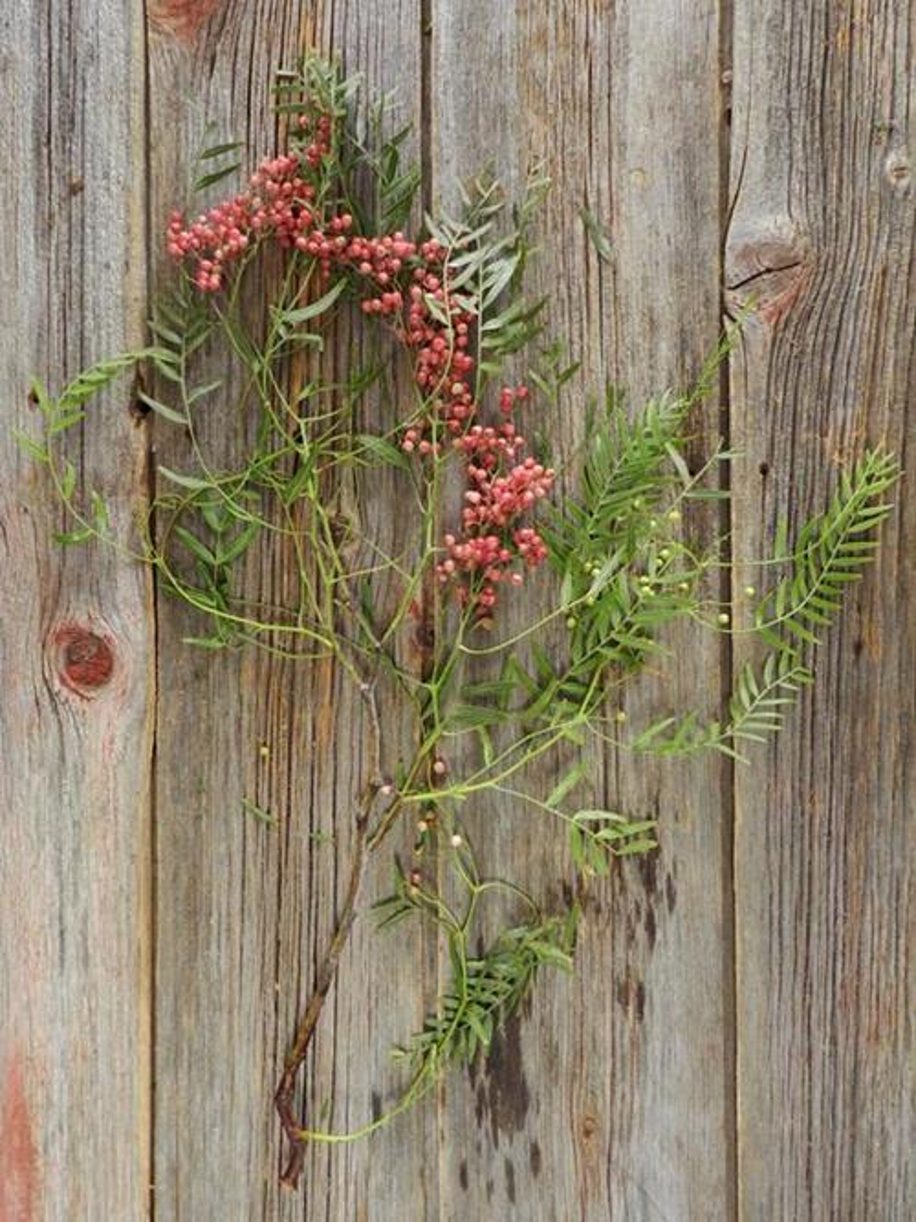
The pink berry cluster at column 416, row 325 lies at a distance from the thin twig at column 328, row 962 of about 29.6 cm.
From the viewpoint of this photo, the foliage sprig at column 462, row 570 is 98.1 cm away.
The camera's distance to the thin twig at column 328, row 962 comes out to 98.8 cm.
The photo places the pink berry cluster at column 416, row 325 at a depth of 96.0 cm.
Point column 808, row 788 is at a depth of 99.6 cm.
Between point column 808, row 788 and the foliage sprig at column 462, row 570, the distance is 19.1 cm.
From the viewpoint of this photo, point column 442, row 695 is 99.2 cm away.
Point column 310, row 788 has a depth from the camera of 99.8 cm.
